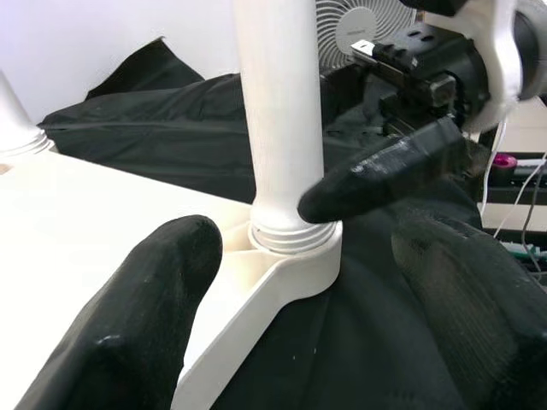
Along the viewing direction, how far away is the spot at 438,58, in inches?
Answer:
6.0 in
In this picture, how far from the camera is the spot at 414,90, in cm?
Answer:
15.9 cm
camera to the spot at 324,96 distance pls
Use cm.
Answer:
19.6 cm
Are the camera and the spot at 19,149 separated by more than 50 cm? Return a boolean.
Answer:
False
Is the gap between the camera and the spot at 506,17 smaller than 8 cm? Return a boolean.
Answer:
False
